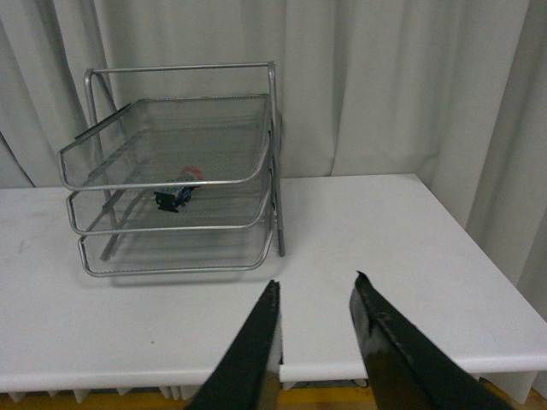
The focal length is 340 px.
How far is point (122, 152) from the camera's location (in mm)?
633

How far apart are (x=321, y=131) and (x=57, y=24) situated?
51.7 centimetres

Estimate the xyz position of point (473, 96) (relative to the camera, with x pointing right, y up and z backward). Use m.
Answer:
(0.369, 0.208, -0.625)

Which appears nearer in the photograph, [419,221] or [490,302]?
[490,302]

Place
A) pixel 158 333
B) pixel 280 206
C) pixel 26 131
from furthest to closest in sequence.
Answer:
pixel 26 131, pixel 280 206, pixel 158 333

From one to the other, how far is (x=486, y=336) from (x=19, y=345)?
1.831 feet

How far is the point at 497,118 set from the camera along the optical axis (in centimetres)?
65.5

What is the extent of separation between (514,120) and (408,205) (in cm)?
26.3

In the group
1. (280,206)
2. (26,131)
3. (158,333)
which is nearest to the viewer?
(158,333)

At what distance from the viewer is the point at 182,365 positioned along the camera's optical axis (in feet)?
1.231

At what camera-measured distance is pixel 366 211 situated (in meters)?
0.647

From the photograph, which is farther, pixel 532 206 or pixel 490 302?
pixel 532 206

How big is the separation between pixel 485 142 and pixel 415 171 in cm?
15.1

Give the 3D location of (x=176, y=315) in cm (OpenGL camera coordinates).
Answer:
(-12.5, -13.7, -43.7)

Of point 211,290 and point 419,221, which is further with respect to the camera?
point 419,221

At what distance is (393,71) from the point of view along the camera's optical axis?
640mm

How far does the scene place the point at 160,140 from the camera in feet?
2.229

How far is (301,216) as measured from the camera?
63.5 cm

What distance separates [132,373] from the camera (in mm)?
369

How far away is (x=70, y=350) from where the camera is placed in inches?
15.56

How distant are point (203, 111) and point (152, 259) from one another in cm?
29.4

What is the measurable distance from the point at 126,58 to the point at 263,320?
0.651 metres

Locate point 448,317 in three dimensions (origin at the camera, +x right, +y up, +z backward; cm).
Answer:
(22.0, -13.6, -42.5)
